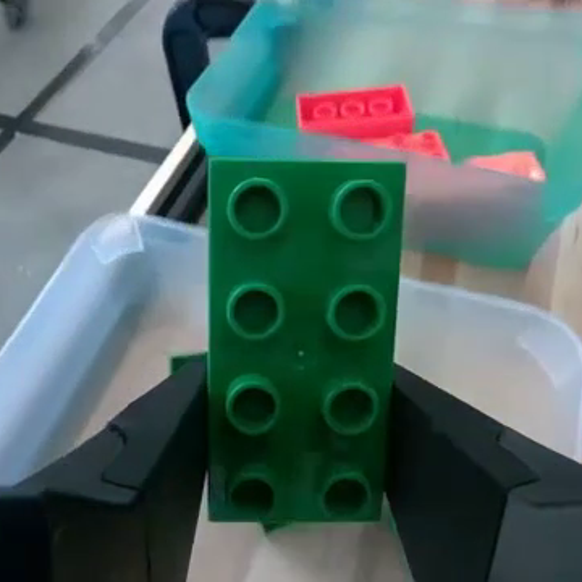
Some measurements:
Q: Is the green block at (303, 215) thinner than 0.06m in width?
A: Yes
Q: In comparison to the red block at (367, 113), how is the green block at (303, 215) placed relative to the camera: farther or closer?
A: Closer
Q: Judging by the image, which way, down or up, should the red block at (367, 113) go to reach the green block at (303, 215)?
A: Down
